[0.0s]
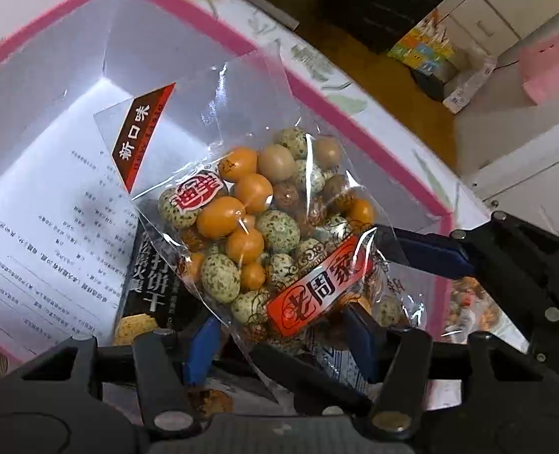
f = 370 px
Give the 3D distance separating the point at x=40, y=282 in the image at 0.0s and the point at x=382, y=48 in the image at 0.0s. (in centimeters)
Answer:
153.9 cm
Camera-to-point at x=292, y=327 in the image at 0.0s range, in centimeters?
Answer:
14.8 cm
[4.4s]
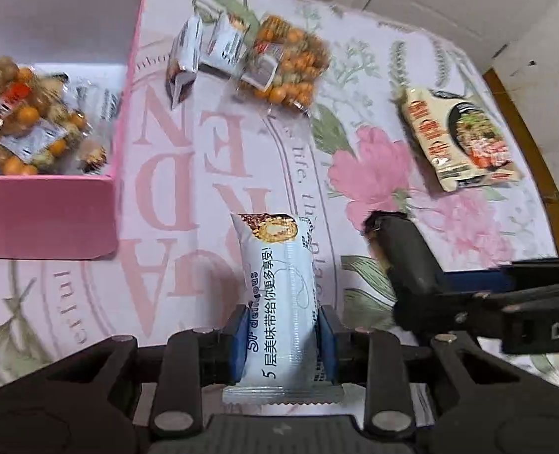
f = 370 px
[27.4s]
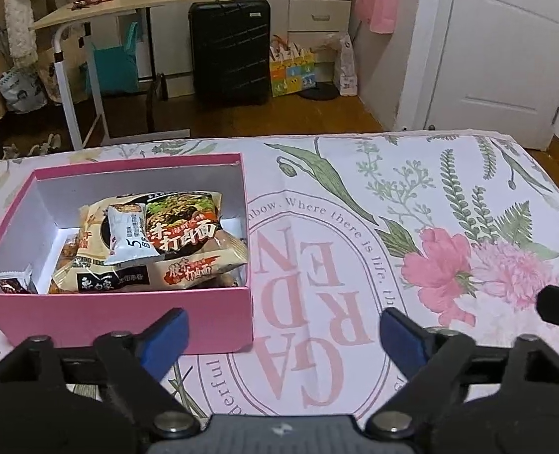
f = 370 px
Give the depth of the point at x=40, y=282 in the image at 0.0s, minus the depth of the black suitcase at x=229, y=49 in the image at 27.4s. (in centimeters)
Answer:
-132.1 cm
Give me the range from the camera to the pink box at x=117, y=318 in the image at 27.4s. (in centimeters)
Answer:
30.0 cm
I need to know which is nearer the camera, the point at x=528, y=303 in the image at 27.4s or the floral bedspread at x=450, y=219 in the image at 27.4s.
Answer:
The point at x=528, y=303 in the image at 27.4s
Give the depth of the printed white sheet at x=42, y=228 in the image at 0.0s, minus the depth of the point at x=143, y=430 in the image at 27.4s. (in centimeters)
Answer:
13.7 cm
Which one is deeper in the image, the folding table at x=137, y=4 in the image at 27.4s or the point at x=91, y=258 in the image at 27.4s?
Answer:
The folding table at x=137, y=4 in the image at 27.4s
